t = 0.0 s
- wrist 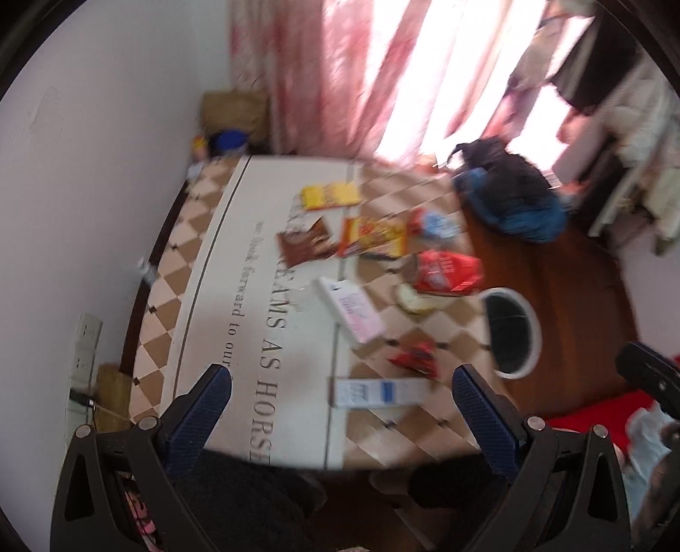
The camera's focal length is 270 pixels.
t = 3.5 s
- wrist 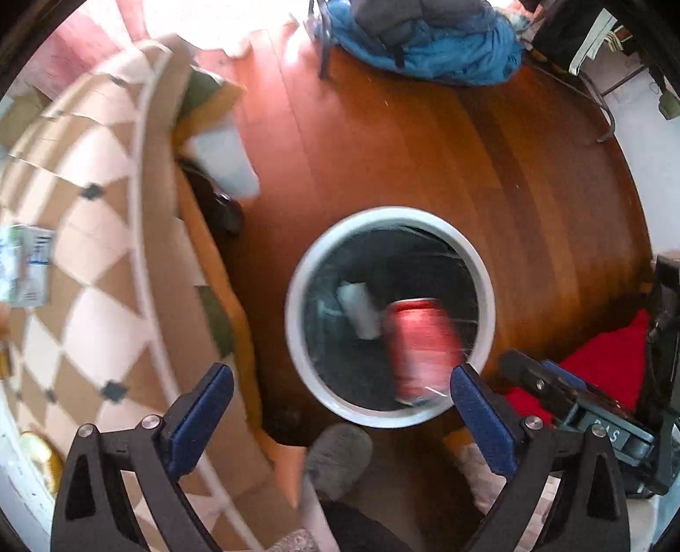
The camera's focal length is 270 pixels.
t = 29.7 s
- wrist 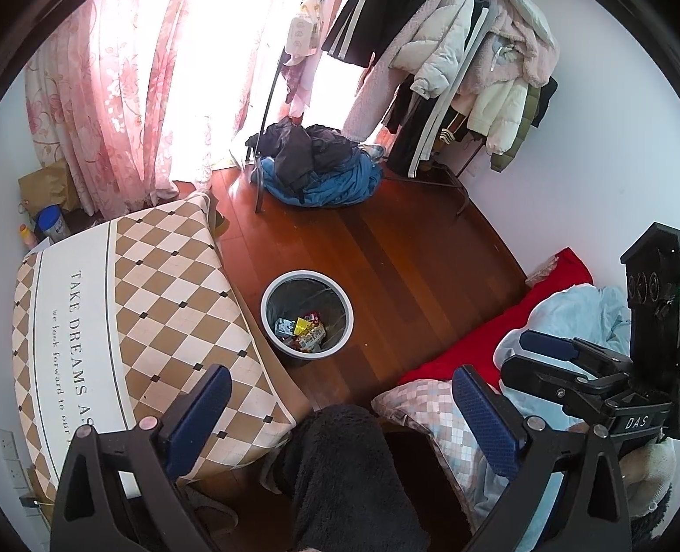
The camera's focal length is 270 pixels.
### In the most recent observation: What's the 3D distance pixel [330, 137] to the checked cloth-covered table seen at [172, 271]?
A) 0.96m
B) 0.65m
A) 0.96m

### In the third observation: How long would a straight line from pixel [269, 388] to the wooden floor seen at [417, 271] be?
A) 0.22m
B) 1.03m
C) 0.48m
B) 1.03m

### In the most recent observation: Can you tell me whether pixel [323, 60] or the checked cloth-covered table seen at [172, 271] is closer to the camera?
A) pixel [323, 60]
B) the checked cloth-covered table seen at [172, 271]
B) the checked cloth-covered table seen at [172, 271]

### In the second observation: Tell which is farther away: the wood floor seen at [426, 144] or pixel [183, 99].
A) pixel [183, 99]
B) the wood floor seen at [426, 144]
B) the wood floor seen at [426, 144]

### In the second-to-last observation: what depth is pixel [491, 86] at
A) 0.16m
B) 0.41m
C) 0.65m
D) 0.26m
C) 0.65m

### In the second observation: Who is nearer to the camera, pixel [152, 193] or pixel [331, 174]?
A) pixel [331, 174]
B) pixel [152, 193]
B) pixel [152, 193]

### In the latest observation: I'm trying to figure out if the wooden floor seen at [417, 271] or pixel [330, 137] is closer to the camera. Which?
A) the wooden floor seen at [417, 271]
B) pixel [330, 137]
B) pixel [330, 137]

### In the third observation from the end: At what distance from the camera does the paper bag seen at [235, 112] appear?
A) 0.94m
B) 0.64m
A) 0.94m

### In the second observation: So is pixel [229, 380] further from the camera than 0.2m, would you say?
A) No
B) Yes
A) No

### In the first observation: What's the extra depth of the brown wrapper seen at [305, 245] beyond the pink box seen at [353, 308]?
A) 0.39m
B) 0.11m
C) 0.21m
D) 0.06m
D) 0.06m

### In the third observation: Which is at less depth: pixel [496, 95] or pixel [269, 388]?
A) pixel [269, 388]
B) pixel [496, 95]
A) pixel [269, 388]

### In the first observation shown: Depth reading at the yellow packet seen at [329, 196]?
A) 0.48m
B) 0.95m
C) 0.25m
A) 0.48m

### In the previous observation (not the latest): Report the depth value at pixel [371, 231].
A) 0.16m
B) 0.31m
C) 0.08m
B) 0.31m

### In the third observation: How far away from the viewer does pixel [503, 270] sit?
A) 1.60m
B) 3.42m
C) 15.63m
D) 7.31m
A) 1.60m

